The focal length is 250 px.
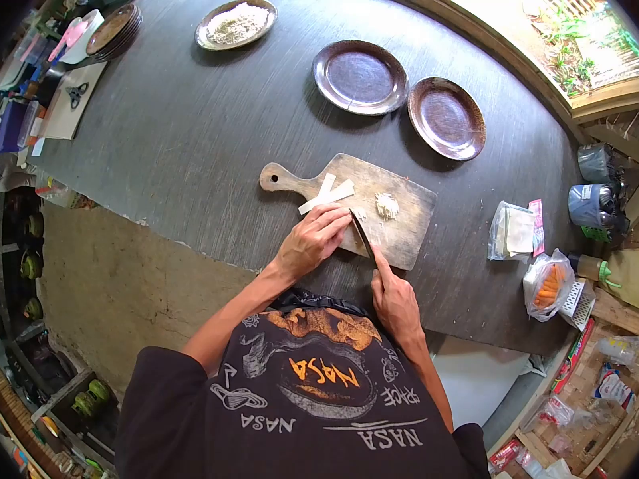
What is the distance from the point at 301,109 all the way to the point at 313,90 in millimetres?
50

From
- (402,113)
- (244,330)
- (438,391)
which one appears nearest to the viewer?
(244,330)

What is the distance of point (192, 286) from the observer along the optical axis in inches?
52.40

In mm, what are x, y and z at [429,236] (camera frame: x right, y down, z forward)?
(219, -7, 454)

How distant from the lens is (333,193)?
1.371ft

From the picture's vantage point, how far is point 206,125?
1.324 feet

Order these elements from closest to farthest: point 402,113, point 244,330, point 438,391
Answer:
point 244,330 < point 438,391 < point 402,113

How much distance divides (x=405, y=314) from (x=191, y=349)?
356 millimetres

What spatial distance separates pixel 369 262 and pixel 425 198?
163mm

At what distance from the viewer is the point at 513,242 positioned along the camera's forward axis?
0.436m

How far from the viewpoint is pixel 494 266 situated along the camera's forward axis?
47.8 cm

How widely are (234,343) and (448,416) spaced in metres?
0.404

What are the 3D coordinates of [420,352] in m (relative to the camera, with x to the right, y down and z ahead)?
(0.172, 0.191, 0.360)

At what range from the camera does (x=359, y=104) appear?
1.327 feet

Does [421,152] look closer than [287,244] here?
No

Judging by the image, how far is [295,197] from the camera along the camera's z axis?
430mm

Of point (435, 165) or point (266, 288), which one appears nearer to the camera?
point (266, 288)

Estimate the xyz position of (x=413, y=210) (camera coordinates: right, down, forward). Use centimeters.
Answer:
(17.5, -5.5, 43.2)

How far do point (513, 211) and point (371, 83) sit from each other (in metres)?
0.421

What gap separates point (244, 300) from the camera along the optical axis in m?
0.376

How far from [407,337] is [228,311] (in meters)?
0.295

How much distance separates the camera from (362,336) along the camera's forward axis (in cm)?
32.0

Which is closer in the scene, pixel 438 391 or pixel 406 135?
pixel 438 391
